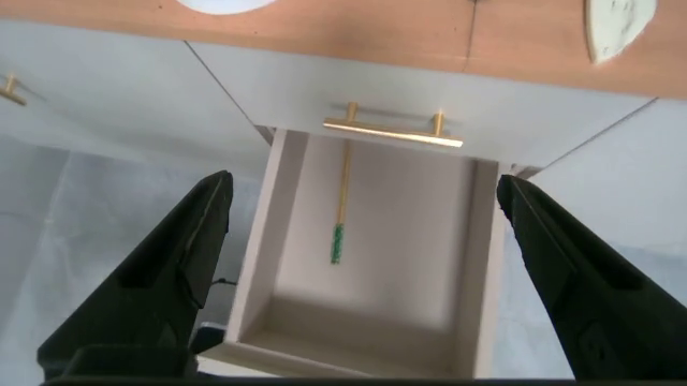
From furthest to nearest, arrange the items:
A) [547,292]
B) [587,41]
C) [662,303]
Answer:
1. [587,41]
2. [547,292]
3. [662,303]

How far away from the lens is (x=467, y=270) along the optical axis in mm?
599

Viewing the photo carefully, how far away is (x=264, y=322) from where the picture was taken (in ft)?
1.990

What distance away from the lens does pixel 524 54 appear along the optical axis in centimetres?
27.2

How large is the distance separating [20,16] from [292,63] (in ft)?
0.809

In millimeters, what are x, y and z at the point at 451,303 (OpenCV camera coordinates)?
(189, 193, 602)

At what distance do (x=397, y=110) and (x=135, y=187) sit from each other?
1.047 meters

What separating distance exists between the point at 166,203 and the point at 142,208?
85 millimetres

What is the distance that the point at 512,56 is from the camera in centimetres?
27.4

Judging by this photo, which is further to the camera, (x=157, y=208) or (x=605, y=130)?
(x=157, y=208)

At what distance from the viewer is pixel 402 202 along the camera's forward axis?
0.657 m

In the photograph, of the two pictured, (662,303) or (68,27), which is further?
(68,27)

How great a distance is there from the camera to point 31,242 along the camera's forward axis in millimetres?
1091

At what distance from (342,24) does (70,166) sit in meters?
1.260

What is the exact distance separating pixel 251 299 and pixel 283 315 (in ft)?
0.433

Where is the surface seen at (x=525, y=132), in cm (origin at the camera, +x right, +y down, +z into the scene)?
(22.9, -7.4, 43.4)

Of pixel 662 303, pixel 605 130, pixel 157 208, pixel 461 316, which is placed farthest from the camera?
pixel 157 208

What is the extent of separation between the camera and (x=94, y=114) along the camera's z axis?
24.45 inches

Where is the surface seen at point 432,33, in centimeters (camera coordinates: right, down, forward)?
(7.2, -12.6, 27.8)

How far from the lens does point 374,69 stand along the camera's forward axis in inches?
13.32

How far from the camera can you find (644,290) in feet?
0.239

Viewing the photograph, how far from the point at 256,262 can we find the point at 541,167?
45.2 cm

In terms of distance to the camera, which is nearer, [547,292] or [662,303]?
[662,303]
